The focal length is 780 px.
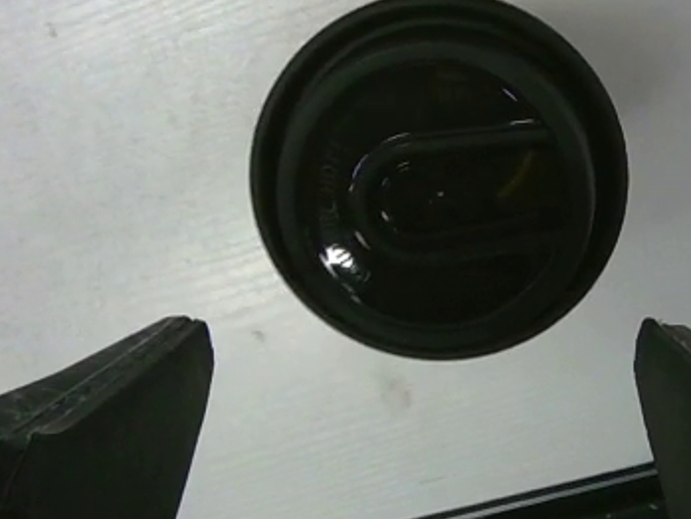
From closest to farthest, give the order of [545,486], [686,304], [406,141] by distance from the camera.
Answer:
1. [406,141]
2. [686,304]
3. [545,486]

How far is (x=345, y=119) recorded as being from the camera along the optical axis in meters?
0.168

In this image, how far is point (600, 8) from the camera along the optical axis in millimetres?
246

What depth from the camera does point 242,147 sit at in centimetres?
28.1

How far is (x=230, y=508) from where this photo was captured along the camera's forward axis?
334mm

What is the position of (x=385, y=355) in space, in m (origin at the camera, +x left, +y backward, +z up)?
(-0.016, -0.300, -0.036)

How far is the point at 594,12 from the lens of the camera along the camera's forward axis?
24.7cm

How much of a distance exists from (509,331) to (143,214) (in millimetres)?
164

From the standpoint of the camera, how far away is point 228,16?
0.873 feet

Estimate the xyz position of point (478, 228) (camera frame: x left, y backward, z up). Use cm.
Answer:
(-2.9, -17.1, 0.7)

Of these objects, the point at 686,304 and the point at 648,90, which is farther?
the point at 686,304

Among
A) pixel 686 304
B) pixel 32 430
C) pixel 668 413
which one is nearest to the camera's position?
pixel 32 430

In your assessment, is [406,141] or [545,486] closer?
[406,141]

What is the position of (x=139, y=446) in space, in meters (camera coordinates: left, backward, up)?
(0.029, -0.117, -0.027)

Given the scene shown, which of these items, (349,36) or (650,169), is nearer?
(349,36)

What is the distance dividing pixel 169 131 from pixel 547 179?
0.162m

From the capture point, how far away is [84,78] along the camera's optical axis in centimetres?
28.1

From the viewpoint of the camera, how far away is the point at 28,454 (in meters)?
0.086

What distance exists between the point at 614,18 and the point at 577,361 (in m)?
0.126

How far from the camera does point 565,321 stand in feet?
0.935

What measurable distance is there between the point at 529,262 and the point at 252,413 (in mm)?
175

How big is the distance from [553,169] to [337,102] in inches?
1.91

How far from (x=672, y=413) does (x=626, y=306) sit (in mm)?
163
